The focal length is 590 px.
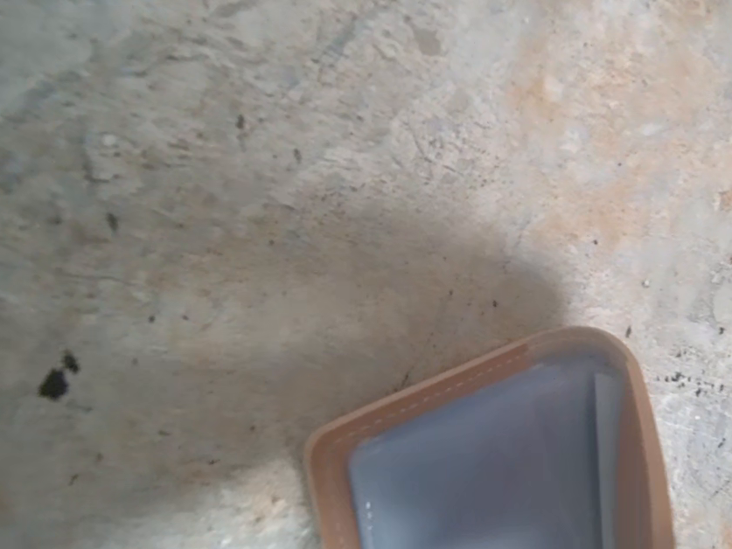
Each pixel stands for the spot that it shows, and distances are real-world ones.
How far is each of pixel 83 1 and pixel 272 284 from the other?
0.164 ft

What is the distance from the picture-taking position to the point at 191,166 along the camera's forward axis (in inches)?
4.32

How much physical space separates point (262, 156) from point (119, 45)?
2.6 centimetres

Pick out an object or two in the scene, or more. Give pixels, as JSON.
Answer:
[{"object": "clear plastic sleeve", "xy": [489, 523]}]

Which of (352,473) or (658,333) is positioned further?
(658,333)

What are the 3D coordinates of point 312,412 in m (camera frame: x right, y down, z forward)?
(-0.009, 0.026, 0.124)

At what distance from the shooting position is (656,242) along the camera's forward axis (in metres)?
0.15

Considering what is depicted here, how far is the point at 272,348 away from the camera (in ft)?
0.39

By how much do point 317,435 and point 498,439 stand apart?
0.04 m

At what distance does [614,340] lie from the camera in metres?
0.13

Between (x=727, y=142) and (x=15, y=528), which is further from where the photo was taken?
(x=727, y=142)

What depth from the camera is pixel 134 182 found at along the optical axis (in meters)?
0.11

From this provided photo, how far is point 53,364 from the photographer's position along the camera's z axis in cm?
10.8

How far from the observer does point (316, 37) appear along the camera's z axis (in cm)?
11.3

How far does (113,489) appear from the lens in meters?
0.11

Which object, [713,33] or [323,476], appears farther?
[713,33]

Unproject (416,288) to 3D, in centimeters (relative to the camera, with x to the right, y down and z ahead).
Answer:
(1.2, 0.3, 12.9)

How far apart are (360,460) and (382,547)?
19 mm
